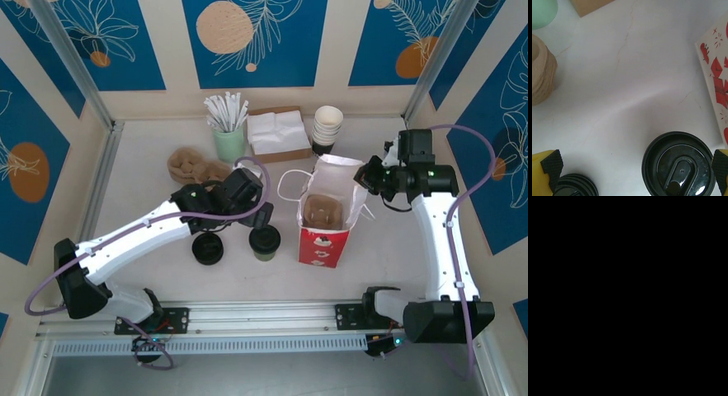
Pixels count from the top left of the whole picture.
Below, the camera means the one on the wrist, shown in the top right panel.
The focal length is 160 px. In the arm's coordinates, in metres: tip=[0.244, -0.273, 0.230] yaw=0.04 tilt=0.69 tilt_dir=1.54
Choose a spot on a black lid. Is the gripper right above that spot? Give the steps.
Black lid: at (679, 165)
Going straight down, the gripper lands at: (629, 144)
Error right in the image ≈ 0.054 m
Error up in the image ≈ -0.020 m
Image right, in the arm's axes = (cos(yaw), sin(yaw)) = (cos(0.04), sin(0.04)) = (0.999, 0.040)
Image up, in the arm's axes = (-sin(yaw), cos(yaw)) = (-0.040, 0.999)
Move = error right × image right + error up × image up = 0.054 × (0.999, 0.040) + (-0.020) × (-0.040, 0.999) = (0.055, -0.018) m
Target = tip + move = (0.244, -0.273) + (0.055, -0.018) = (0.299, -0.291) m
Length of the move = √(0.055² + (-0.018)²) = 0.058 m
Lined up (within 0.02 m)? 0.058 ≥ 0.02, so no
